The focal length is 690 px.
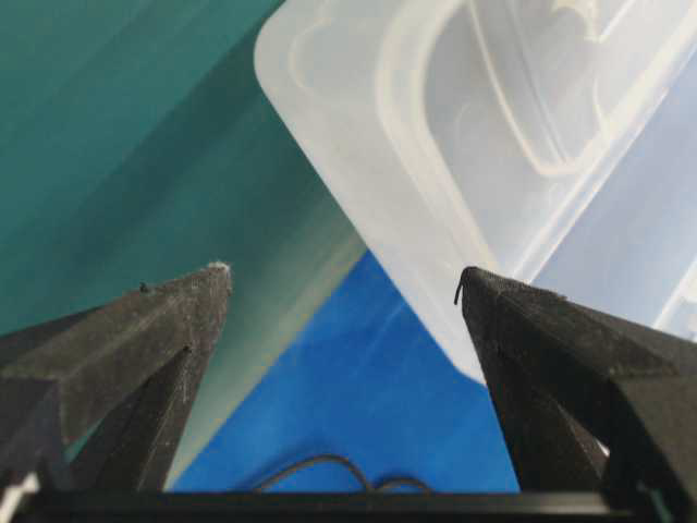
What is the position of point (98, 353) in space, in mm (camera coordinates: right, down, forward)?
(-35, 14, 102)

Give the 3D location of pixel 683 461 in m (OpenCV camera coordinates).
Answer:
(0.044, 0.026, 0.087)

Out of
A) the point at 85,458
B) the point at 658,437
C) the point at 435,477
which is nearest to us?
the point at 658,437

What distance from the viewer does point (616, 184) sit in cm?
35.2

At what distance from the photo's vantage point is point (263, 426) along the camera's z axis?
34.4 centimetres

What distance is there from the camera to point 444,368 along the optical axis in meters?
0.34

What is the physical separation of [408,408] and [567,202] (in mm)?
131

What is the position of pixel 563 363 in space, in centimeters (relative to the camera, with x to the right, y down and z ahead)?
(3.5, 1.6, 10.5)

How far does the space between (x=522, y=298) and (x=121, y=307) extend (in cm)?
7.5

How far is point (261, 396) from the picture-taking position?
1.147ft

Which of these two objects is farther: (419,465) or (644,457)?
(419,465)

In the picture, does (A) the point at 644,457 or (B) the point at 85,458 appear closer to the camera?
(A) the point at 644,457

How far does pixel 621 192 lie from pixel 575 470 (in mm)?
258

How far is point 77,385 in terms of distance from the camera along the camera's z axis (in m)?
0.09

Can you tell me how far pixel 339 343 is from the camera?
0.36m

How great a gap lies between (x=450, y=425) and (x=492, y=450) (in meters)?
0.02

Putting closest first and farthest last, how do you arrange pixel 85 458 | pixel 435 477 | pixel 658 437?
pixel 658 437 < pixel 85 458 < pixel 435 477

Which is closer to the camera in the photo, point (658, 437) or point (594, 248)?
point (658, 437)

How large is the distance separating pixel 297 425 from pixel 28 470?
10.23 inches

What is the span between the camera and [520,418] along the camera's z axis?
0.431 feet

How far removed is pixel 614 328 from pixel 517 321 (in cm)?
1.8

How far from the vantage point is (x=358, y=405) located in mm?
342

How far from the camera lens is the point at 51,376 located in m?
0.09
